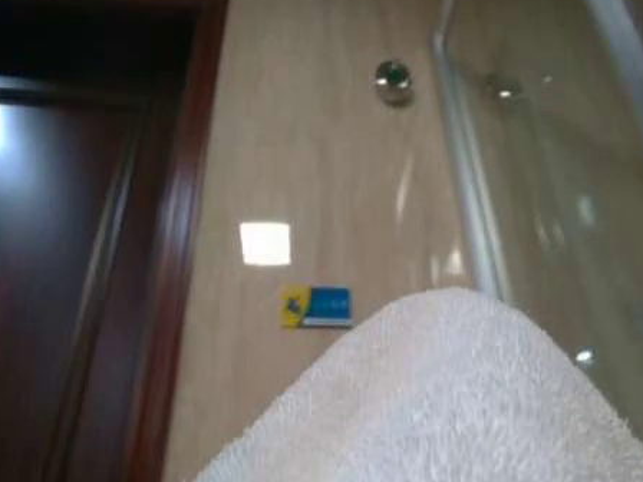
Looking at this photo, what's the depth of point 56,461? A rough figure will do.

73 cm

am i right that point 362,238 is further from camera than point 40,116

no

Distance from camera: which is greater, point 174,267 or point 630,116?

point 174,267

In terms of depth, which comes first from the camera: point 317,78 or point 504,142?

point 504,142

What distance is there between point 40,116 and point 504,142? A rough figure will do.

100 cm

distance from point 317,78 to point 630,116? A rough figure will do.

71 cm

